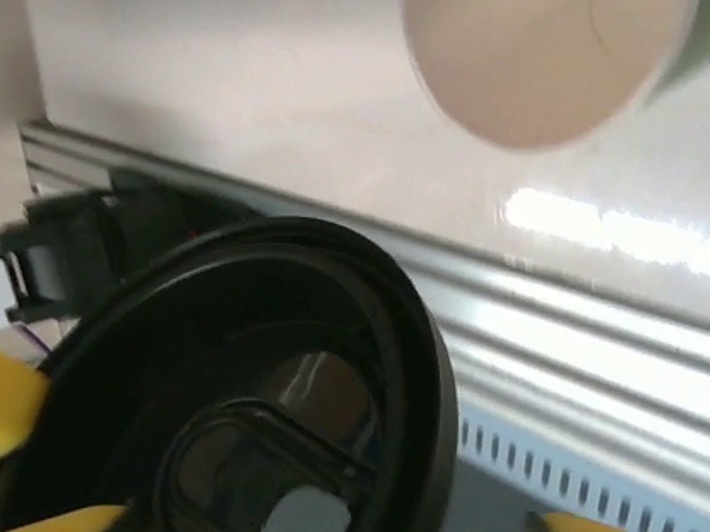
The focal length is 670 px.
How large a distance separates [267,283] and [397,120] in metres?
0.257

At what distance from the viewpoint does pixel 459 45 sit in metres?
0.227

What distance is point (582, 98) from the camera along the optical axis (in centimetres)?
24.9

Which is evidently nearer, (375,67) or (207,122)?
(375,67)

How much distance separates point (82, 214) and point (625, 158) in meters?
0.352

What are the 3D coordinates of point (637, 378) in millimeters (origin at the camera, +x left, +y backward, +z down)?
(-133, -321, 54)

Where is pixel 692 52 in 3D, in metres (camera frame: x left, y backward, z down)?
(-0.094, -0.194, -0.060)

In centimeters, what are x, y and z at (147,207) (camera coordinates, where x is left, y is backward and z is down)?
(16.0, -51.6, -4.5)

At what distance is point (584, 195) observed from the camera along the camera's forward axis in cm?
31.4

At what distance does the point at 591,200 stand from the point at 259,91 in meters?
0.235

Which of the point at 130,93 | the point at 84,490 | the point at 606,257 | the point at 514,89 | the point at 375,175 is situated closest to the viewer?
the point at 84,490

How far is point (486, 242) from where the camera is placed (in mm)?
358

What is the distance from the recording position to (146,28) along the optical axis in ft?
1.696

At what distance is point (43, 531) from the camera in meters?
0.079

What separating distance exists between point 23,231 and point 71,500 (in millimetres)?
358

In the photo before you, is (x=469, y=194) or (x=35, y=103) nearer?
(x=469, y=194)

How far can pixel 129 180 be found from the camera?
1.972 feet

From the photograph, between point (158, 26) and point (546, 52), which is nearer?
point (546, 52)

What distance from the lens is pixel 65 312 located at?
46.4cm

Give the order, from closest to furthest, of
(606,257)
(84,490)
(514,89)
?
1. (84,490)
2. (514,89)
3. (606,257)

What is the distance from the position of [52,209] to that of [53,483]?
373 millimetres

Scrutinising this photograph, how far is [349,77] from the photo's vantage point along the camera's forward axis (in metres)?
0.390

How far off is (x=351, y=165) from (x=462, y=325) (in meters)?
0.116
